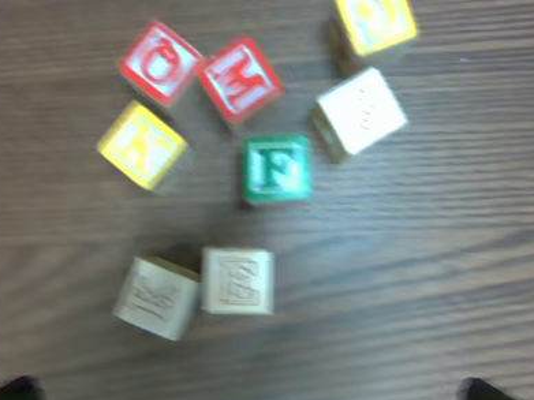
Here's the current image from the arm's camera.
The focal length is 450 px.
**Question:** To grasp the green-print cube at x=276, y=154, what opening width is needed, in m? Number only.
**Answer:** 0.030

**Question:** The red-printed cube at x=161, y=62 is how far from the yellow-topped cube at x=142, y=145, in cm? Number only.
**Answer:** 3.9

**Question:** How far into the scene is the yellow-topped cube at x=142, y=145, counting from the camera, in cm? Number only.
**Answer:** 20.6

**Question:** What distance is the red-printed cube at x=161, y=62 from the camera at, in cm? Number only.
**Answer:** 20.4

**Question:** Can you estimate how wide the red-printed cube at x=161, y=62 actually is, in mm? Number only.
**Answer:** 31

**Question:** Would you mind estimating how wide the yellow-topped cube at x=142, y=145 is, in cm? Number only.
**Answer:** 3.3

